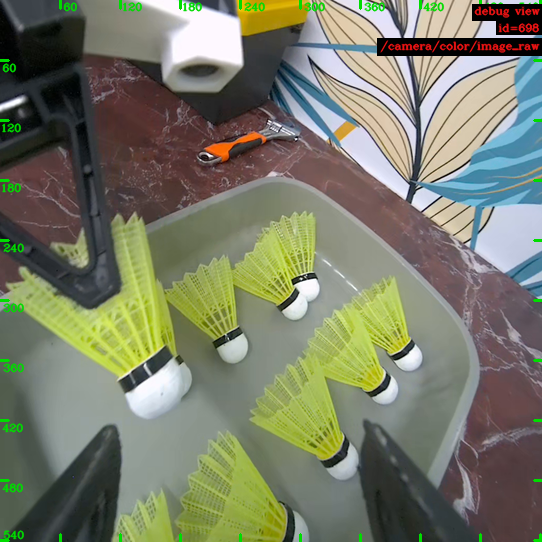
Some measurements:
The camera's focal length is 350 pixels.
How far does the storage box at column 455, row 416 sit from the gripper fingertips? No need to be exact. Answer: 23 cm
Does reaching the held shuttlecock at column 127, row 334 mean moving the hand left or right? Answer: Left
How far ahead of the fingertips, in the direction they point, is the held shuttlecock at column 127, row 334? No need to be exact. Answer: 6 cm
